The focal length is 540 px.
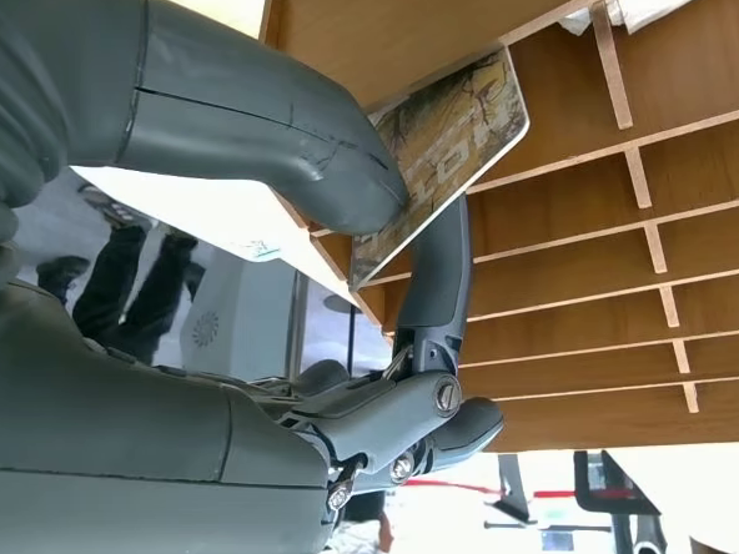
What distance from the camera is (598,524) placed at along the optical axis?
520.3 centimetres

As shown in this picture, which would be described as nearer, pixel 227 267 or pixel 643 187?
pixel 643 187

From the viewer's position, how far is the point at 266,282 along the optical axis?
1.410 m

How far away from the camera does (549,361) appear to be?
203 mm

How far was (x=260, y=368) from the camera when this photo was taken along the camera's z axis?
1328 millimetres

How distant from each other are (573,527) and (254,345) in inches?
203.77

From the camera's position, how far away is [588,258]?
6.53 inches

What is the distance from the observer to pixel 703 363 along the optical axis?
0.176 m

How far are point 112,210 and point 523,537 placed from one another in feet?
17.563

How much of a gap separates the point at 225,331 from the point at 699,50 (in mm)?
1265

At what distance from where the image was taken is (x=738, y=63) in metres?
0.117

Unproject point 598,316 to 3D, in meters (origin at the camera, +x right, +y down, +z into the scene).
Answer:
(0.078, 0.013, 0.179)

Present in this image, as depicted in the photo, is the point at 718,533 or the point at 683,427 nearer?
the point at 683,427

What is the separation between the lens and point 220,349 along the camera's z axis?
129.0cm

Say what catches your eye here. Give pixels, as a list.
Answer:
- patterned card (446,146)

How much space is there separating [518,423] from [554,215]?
0.107m

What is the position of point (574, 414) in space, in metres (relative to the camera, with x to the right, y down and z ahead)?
(0.083, 0.056, 0.215)

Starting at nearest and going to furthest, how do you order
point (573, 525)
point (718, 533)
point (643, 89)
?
point (643, 89), point (718, 533), point (573, 525)
